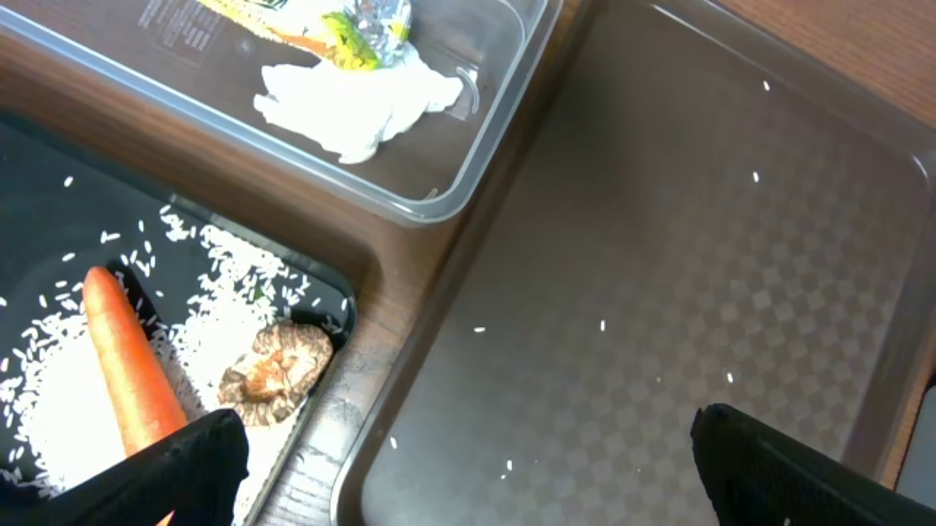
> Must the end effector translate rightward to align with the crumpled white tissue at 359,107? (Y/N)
N.
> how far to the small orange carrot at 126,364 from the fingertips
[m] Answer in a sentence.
The straight-line distance between the gripper tips and the small orange carrot at 126,364 is 0.218 m.
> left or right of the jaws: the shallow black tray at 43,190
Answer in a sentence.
The lateral correction needed for the shallow black tray at 43,190 is to the left.
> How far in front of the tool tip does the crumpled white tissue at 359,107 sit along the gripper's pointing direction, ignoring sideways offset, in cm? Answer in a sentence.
To be level with the crumpled white tissue at 359,107, the gripper must still advance 20.0 cm.
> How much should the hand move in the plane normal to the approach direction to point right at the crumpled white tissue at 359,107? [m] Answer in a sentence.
Aligning the claw with the crumpled white tissue at 359,107 in gripper coordinates takes 0.061 m to the left and 0.035 m up.
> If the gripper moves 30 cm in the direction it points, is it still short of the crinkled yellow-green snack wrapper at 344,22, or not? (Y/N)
N.
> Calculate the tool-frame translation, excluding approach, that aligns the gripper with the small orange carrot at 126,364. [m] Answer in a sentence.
The in-plane displacement from the gripper axis to the small orange carrot at 126,364 amounts to 0.170 m to the left and 0.075 m down.
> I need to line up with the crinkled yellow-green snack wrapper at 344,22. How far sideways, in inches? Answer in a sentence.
In the left-right direction, the crinkled yellow-green snack wrapper at 344,22 is displaced from the claw by 2.2 in to the left.
